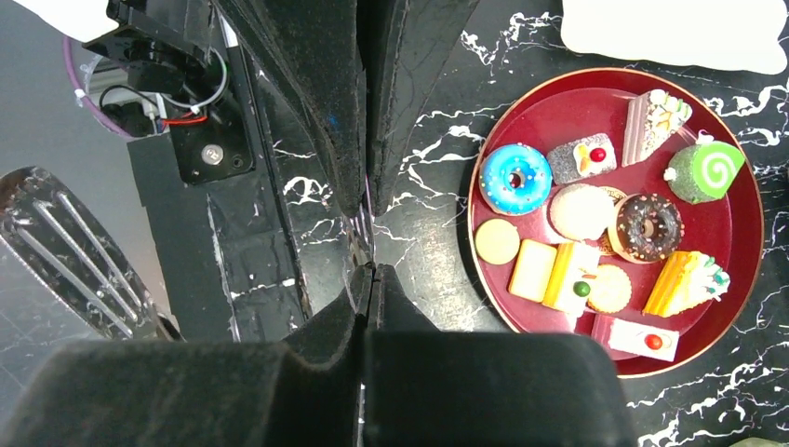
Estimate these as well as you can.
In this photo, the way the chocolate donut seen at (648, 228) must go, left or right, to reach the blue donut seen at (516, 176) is left.
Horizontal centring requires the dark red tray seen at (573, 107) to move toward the left.
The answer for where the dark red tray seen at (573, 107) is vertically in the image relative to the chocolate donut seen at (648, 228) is up.
